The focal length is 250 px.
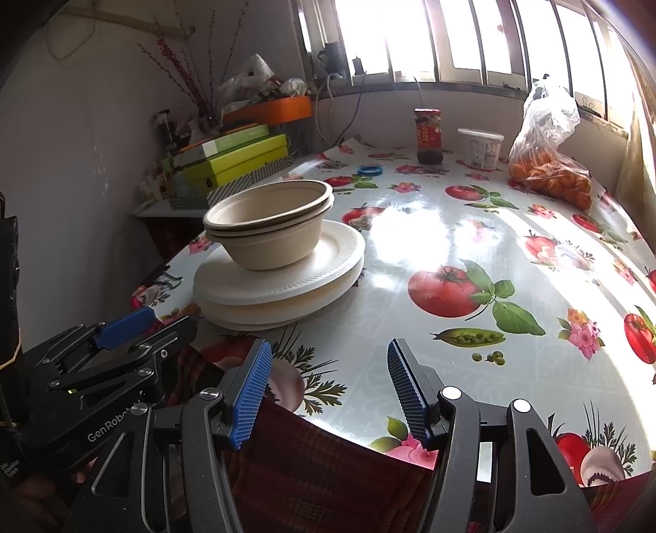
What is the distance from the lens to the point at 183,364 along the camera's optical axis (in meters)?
0.193

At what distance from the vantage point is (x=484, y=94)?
0.450 m

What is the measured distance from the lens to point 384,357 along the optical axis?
16.5 cm

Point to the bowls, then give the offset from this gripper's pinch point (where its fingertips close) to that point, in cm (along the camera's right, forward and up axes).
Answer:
[269, 229], offset (-4.6, 5.8, 7.4)

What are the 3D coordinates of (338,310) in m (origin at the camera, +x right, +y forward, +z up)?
(0.009, 0.208, -0.026)

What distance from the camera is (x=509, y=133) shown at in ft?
1.562

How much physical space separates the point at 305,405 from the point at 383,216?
26.4 centimetres

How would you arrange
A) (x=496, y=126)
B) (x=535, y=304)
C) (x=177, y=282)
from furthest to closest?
(x=496, y=126), (x=177, y=282), (x=535, y=304)

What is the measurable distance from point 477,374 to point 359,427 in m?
0.084

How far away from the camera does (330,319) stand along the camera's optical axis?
0.662 ft

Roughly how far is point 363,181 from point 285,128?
404 millimetres

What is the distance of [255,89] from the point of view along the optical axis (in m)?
0.636

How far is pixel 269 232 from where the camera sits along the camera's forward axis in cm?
19.0

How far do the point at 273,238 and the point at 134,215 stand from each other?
1.016 m

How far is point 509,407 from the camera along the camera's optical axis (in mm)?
62

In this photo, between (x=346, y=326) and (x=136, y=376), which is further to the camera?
(x=346, y=326)

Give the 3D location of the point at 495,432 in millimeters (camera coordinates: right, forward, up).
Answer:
(56, 59, -51)

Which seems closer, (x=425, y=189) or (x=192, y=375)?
(x=192, y=375)
